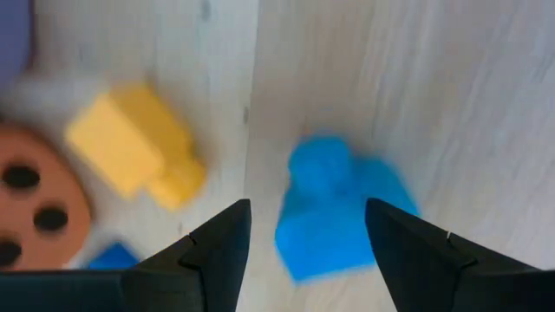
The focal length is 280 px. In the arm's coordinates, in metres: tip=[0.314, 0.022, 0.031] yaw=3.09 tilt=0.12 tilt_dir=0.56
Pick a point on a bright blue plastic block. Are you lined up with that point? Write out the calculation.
Bright blue plastic block: at (334, 208)
Going straight down, the gripper lands at: (305, 207)
Error right in the image ≈ 0.011 m
Error up in the image ≈ 0.001 m
Image right, in the arm's axes = (cos(yaw), sin(yaw)) = (cos(3.09), sin(3.09)) = (-0.999, 0.052)
Image up, in the arm's axes = (-sin(yaw), cos(yaw)) = (-0.052, -0.999)
Move = error right * image right + error up * image up = 0.011 * (-0.999, 0.052) + 0.001 * (-0.052, -0.999) = (-0.011, 0.000) m
Goal = tip + move = (0.314, 0.022) + (-0.011, 0.000) = (0.303, 0.022) m
Length of the move = sqrt((-0.011)^2 + 0.000^2) = 0.011 m
Lined up (within 0.02 m)? 0.011 < 0.02, so yes
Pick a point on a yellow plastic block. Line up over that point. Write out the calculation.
Yellow plastic block: at (138, 148)
Going straight down, the gripper lands at: (305, 207)
Error right in the image ≈ -0.076 m
Error up in the image ≈ 0.016 m
Image right, in the arm's axes = (cos(yaw), sin(yaw)) = (cos(3.09), sin(3.09)) = (-0.999, 0.052)
Image up, in the arm's axes = (-sin(yaw), cos(yaw)) = (-0.052, -0.999)
Move = error right * image right + error up * image up = -0.076 * (-0.999, 0.052) + 0.016 * (-0.052, -0.999) = (0.075, -0.020) m
Goal = tip + move = (0.314, 0.022) + (0.075, -0.020) = (0.389, 0.002) m
Length of the move = sqrt(0.075^2 + (-0.020)^2) = 0.078 m
Already lined up (within 0.02 m)? 0.078 >= 0.02, so no
